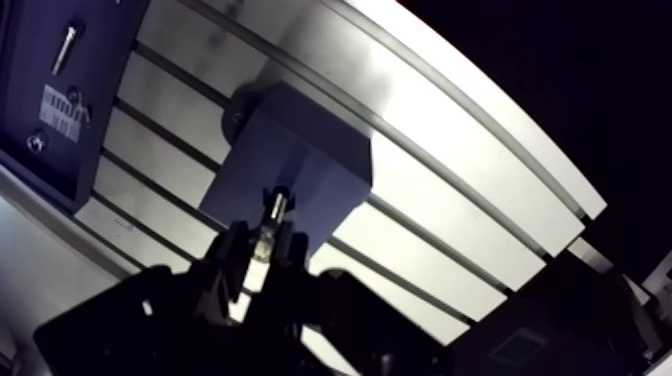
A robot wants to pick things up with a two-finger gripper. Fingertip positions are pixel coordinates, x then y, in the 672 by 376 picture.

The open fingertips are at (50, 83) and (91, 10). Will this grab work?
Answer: Yes

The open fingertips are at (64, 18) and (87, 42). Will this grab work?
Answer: Yes

